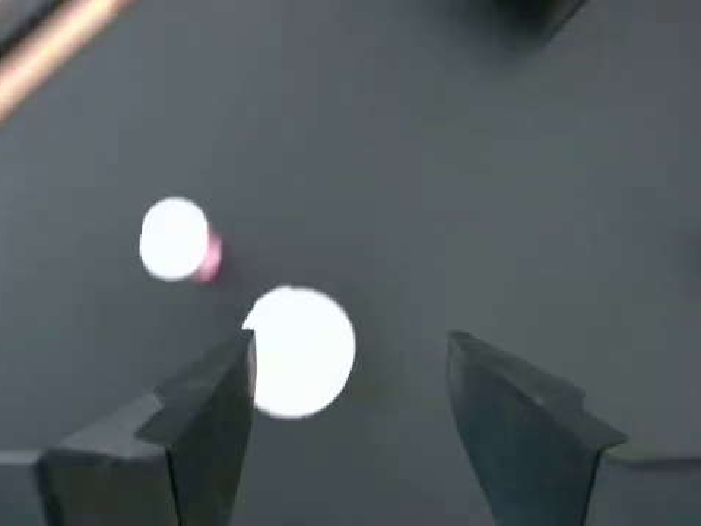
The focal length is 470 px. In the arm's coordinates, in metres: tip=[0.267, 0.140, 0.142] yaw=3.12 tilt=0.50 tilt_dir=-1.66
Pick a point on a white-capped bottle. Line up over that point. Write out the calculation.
White-capped bottle: at (301, 351)
Where the gripper would land: (327, 344)
Offset right in the picture ≈ -0.011 m
Offset up in the picture ≈ -0.003 m
Picture right, in the arm's axes = (cos(yaw), sin(yaw)) = (cos(3.12), sin(3.12)) = (-1.000, 0.022)
Picture up, in the arm's axes = (-sin(yaw), cos(yaw)) = (-0.022, -1.000)
Move = offset right × picture right + offset up × picture up = -0.011 × (-1.000, 0.022) + (-0.003) × (-0.022, -1.000) = (0.011, 0.003) m
Target = tip + move = (0.267, 0.140) + (0.011, 0.003) = (0.278, 0.143) m
Length of the move = √(0.011² + 0.003²) = 0.011 m
Lined up already (within 0.02 m)? 0.011 < 0.02, so yes
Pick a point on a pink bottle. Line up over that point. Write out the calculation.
Pink bottle: at (177, 241)
Where the gripper would land: (327, 344)
Offset right in the picture ≈ -0.061 m
Offset up in the picture ≈ 0.041 m
Picture right, in the arm's axes = (cos(yaw), sin(yaw)) = (cos(3.12), sin(3.12)) = (-1.000, 0.022)
Picture up, in the arm's axes = (-sin(yaw), cos(yaw)) = (-0.022, -1.000)
Move = offset right × picture right + offset up × picture up = -0.061 × (-1.000, 0.022) + 0.041 × (-0.022, -1.000) = (0.060, -0.042) m
Target = tip + move = (0.267, 0.140) + (0.060, -0.042) = (0.327, 0.098) m
Length of the move = √(0.060² + (-0.042)²) = 0.073 m
Lined up already (within 0.02 m)? 0.073 ≥ 0.02, so no
